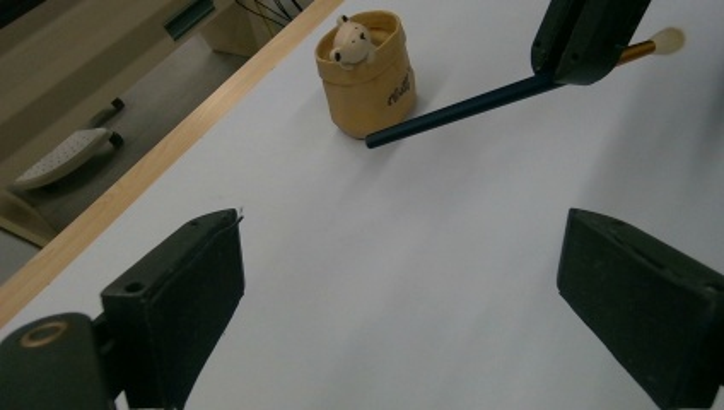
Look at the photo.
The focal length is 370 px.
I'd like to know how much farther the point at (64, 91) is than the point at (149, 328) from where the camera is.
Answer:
About 1069 millimetres.
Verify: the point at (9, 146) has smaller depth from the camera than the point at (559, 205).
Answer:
No.
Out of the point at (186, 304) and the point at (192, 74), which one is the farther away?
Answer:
The point at (192, 74).
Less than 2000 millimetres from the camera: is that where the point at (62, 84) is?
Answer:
Yes.
